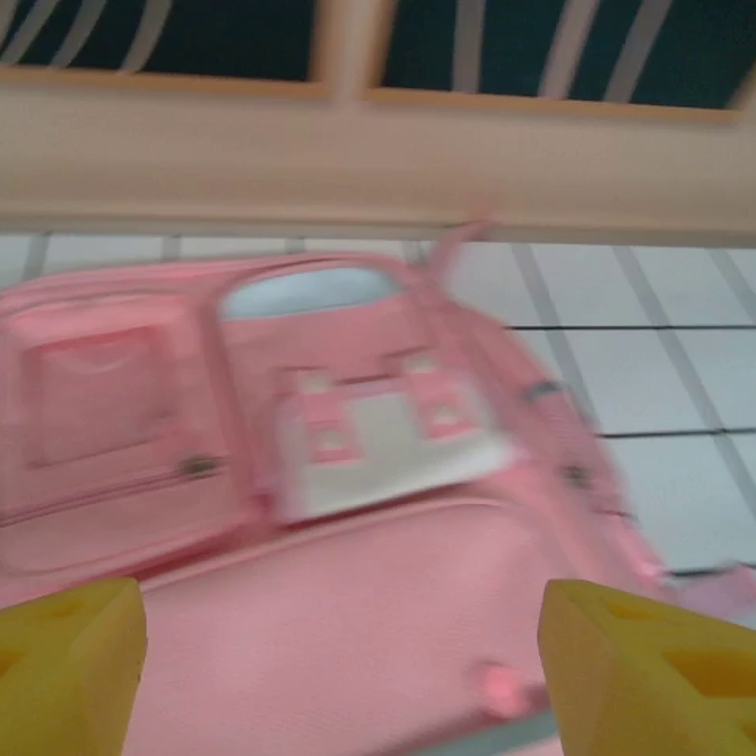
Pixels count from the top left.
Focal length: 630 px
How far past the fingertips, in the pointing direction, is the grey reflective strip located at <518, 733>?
3.0 inches
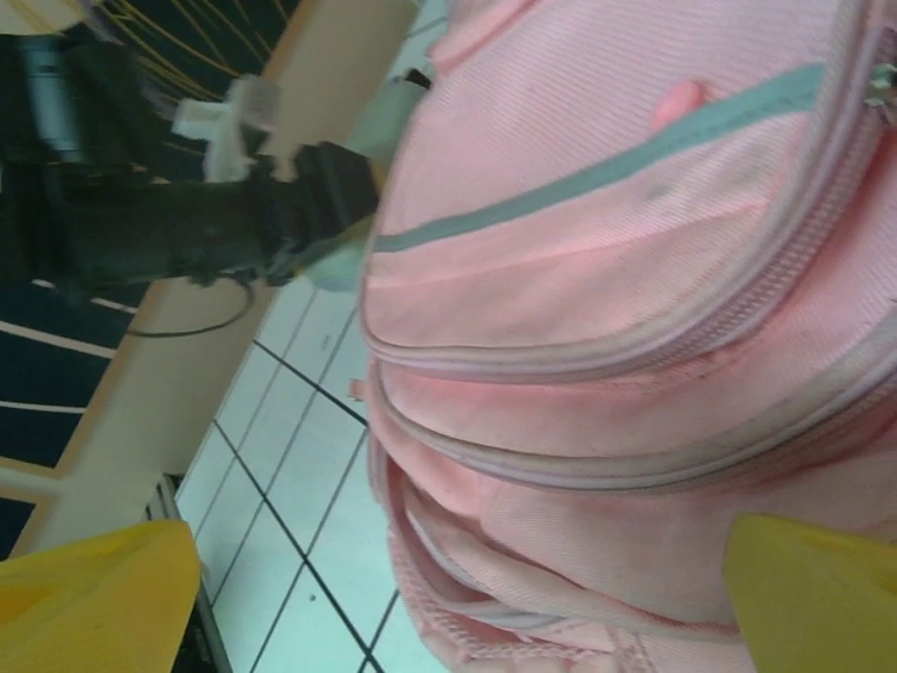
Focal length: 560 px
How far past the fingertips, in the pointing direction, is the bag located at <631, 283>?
1.8 inches
